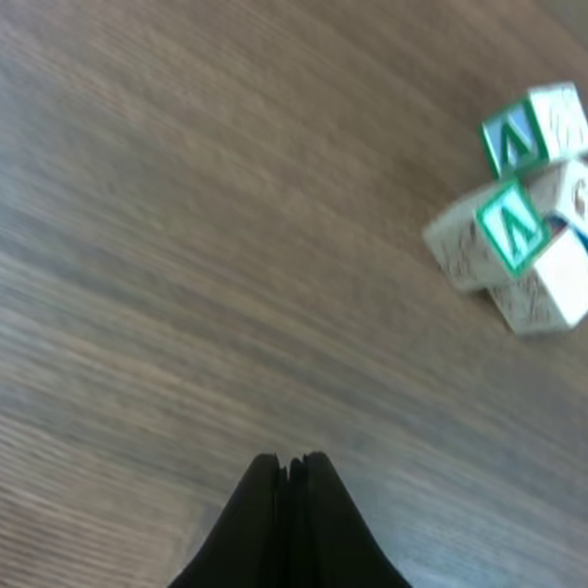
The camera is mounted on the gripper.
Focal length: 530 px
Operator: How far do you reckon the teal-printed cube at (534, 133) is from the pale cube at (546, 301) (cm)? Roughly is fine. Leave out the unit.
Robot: 7
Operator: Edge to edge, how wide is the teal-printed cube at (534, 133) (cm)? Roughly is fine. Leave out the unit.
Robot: 3
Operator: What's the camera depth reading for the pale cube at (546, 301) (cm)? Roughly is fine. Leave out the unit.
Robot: 20
